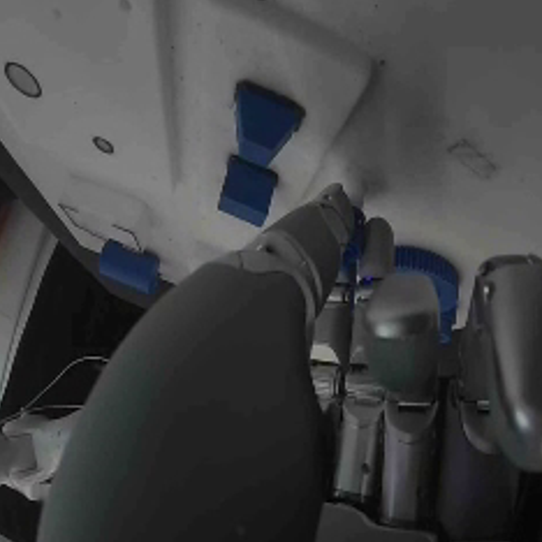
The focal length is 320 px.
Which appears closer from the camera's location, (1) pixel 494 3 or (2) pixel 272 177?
(1) pixel 494 3

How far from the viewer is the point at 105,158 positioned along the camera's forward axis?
0.541 ft

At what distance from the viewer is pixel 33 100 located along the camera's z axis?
130mm

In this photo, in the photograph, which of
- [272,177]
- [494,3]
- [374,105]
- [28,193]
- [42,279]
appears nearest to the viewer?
[494,3]

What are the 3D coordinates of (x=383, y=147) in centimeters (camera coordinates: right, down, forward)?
(4.3, -3.9, 11.6)

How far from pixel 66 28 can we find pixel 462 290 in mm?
229

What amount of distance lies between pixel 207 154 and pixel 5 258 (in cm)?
180.3

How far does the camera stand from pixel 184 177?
0.586ft

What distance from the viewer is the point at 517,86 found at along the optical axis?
0.07m

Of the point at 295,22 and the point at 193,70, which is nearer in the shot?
the point at 295,22

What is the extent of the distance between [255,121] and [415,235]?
3.89 inches

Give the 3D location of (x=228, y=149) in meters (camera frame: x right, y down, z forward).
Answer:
(-0.018, -0.042, 0.132)

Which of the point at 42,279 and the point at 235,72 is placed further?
the point at 42,279

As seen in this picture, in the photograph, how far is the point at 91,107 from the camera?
0.13 metres

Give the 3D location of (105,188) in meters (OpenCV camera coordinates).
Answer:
(-0.122, -0.051, 0.215)

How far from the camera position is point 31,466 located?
473mm

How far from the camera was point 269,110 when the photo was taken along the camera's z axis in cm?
10.0

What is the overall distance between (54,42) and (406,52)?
0.418ft

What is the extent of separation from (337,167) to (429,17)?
6.9 cm

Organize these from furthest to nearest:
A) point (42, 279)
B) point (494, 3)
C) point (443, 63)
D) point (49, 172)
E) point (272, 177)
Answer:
1. point (42, 279)
2. point (49, 172)
3. point (272, 177)
4. point (443, 63)
5. point (494, 3)

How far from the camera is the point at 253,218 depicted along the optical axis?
139mm

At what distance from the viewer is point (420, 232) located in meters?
0.15
